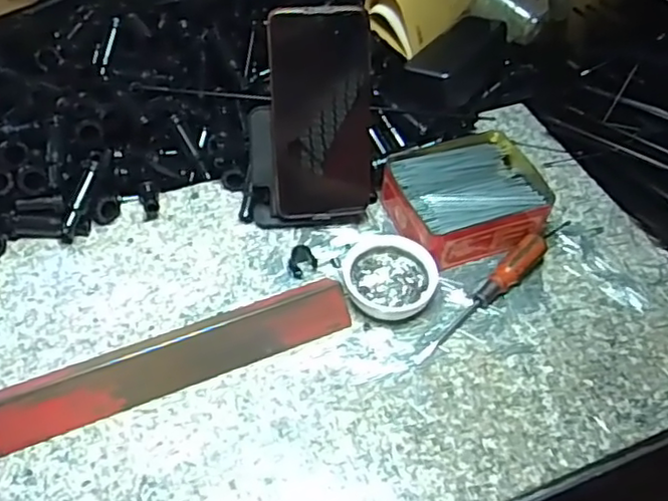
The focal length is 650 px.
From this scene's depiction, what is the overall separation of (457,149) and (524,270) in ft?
0.447

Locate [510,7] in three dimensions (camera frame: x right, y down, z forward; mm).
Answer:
(202, -278, 744)

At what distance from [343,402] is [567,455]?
159 millimetres

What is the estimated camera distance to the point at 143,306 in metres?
0.515

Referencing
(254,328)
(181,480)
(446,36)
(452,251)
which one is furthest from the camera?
(446,36)

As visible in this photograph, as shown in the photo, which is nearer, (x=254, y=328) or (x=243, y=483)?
(x=243, y=483)

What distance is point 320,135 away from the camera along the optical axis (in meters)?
1.017

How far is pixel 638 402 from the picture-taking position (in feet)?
1.588

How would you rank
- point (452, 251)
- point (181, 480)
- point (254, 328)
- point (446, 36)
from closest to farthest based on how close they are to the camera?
point (181, 480) → point (254, 328) → point (452, 251) → point (446, 36)

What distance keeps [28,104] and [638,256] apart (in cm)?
54.0

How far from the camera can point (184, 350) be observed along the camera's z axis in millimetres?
477

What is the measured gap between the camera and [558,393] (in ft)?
1.595

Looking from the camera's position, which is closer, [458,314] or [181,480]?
[181,480]

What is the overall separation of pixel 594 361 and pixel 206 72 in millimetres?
426

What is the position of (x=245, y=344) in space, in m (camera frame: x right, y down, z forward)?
(-0.066, 0.071, 0.487)

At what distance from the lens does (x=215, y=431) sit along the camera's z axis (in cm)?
45.3

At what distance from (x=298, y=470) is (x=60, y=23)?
1.690 ft

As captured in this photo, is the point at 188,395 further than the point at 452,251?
No

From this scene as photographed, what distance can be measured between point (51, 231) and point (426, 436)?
1.148 ft

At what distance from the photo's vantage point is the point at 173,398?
468mm

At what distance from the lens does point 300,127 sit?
3.379 feet

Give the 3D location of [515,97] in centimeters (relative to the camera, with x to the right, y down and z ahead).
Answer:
(19.5, -16.4, 70.0)

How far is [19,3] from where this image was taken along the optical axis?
66.4cm
